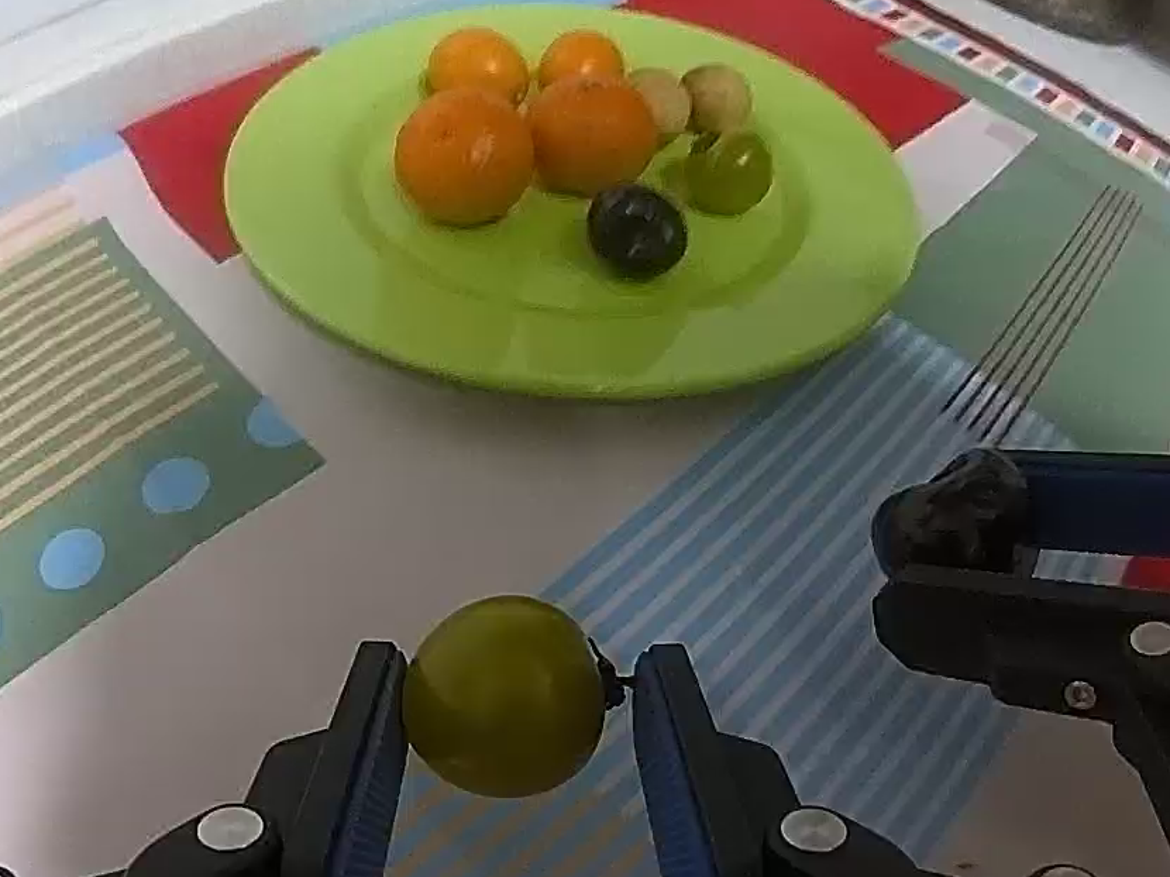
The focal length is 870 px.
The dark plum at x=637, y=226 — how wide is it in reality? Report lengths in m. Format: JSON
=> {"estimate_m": 0.026}
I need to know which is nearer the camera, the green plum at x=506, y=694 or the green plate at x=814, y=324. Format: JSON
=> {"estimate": "green plum"}
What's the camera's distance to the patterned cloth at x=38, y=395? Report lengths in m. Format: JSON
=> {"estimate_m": 0.209}
